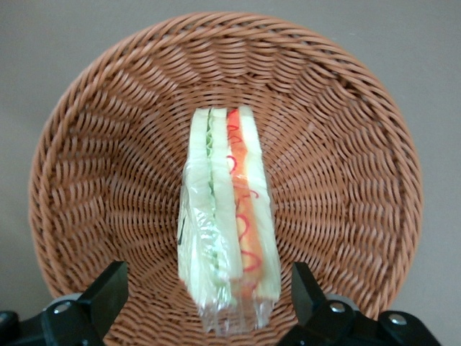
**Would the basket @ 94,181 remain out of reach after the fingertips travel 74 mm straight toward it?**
yes

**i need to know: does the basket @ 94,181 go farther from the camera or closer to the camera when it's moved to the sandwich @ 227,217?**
closer

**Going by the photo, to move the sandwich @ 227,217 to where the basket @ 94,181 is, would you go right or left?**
left

